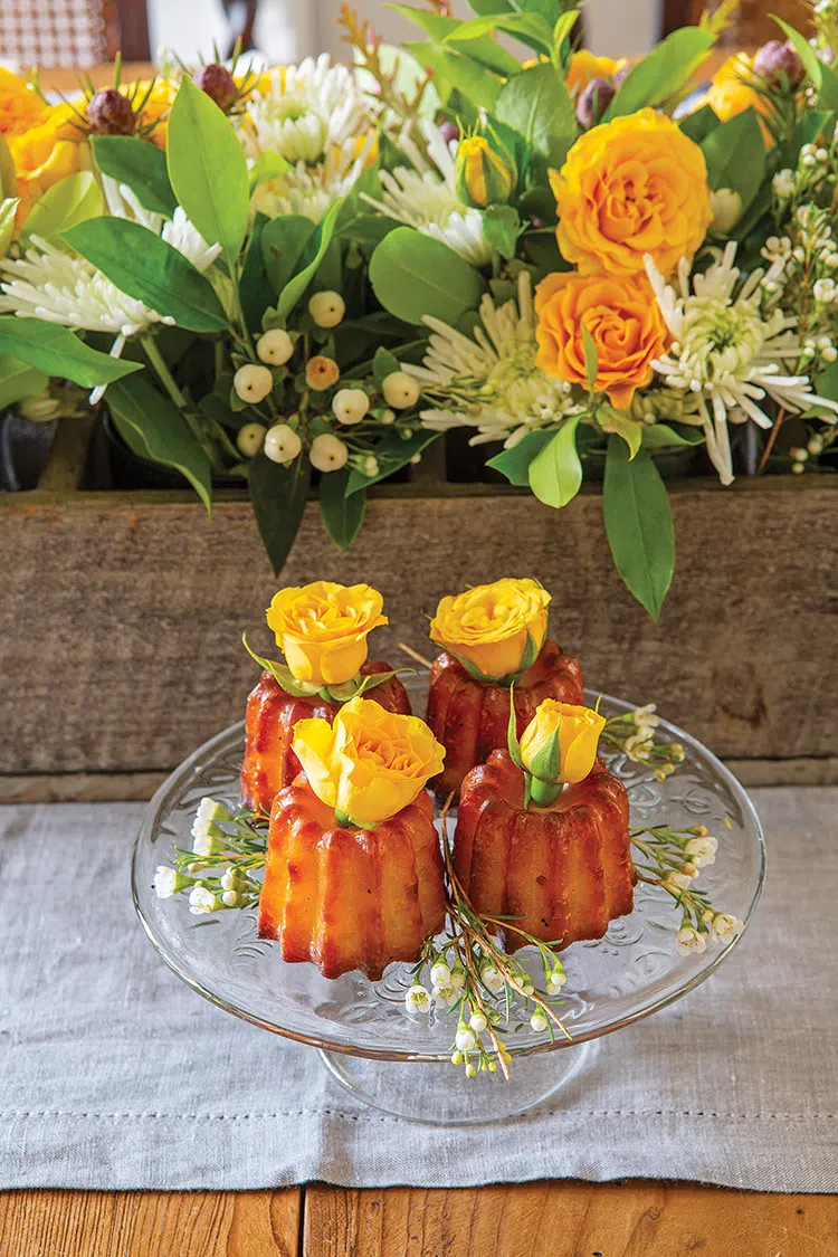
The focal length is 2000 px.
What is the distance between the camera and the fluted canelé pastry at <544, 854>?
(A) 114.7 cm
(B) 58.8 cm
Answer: (B)
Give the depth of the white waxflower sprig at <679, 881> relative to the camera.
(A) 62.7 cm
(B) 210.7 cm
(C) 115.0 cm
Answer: (A)
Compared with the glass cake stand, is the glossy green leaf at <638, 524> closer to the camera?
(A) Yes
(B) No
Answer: (B)
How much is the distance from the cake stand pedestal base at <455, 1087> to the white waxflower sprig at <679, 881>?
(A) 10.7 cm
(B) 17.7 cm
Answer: (A)
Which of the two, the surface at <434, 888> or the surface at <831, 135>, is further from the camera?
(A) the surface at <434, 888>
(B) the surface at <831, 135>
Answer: (B)
